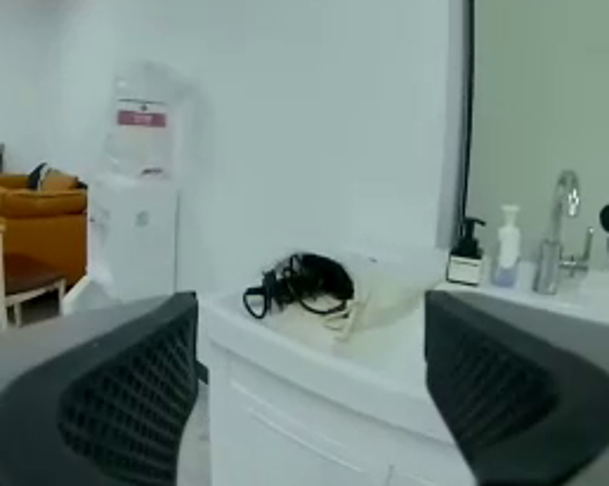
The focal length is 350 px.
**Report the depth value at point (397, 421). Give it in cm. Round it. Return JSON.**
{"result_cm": 42}

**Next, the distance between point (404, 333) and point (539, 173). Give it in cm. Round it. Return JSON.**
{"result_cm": 54}

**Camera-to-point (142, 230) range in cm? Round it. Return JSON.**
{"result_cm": 141}

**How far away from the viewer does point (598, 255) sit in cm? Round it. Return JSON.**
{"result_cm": 74}

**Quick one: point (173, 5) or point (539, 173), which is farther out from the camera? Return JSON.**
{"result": "point (173, 5)"}

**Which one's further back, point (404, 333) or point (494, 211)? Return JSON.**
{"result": "point (494, 211)"}

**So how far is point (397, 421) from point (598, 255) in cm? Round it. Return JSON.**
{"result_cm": 69}

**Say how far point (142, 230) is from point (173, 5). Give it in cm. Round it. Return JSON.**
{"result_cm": 107}

